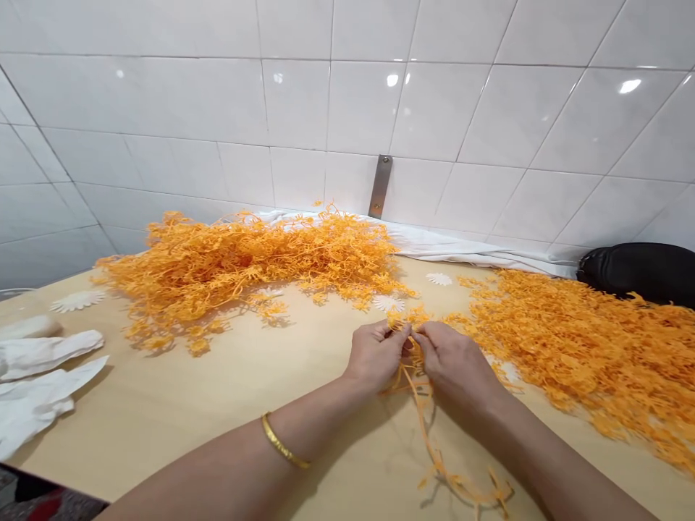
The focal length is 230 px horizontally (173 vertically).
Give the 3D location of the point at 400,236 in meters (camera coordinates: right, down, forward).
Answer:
(0.140, -0.082, 0.585)

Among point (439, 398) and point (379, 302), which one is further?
point (379, 302)

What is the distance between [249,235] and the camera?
422mm

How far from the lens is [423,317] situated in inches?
13.94

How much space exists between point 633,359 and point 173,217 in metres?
0.918

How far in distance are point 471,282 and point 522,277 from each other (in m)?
0.126

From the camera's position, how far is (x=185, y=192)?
2.349 ft

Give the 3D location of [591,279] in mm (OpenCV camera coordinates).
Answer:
(547, 57, 486)

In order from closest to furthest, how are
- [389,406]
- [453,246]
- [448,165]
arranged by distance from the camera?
[389,406], [448,165], [453,246]

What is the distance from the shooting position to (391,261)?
0.527 meters

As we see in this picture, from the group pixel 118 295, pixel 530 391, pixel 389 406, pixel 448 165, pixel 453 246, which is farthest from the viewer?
pixel 453 246

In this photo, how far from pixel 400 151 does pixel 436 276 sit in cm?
38.3

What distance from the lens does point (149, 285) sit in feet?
1.072

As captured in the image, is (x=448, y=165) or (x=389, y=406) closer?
(x=389, y=406)

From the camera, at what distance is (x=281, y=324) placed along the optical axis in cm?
34.5

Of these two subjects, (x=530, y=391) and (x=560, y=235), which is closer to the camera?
(x=530, y=391)

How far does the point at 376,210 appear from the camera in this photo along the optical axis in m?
0.601

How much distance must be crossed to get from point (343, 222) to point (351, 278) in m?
0.156

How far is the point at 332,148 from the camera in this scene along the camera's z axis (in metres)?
0.541

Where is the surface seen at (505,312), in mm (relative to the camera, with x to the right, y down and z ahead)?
(285, 125, 398)

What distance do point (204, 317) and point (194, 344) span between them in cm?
6.8

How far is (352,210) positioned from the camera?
0.615 meters

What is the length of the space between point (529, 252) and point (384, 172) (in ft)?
1.489
